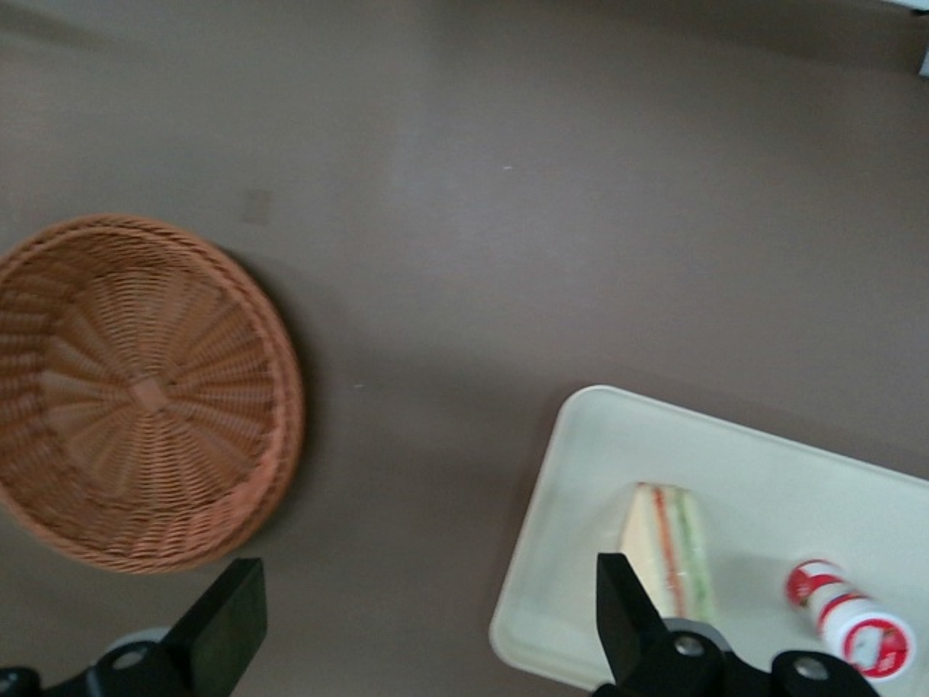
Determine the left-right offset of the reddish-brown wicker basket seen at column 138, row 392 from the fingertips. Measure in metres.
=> left 0.277 m
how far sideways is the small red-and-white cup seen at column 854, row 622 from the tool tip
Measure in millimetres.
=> right 286 mm
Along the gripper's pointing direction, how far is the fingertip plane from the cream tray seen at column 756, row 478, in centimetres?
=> 29.5 cm
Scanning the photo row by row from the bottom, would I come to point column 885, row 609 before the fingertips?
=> yes
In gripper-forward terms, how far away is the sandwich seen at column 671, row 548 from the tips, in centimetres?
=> 27.1 cm
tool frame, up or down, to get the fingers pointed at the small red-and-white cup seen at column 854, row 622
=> down
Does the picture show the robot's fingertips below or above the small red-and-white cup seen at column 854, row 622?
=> above
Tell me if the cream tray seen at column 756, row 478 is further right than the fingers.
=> yes
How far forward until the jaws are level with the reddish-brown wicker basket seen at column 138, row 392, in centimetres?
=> 33.1 cm
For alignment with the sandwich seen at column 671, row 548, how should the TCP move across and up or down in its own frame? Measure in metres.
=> right 0.178 m, down 0.150 m
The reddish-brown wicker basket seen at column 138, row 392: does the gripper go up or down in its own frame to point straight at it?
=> down
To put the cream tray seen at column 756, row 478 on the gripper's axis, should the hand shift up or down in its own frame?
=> down
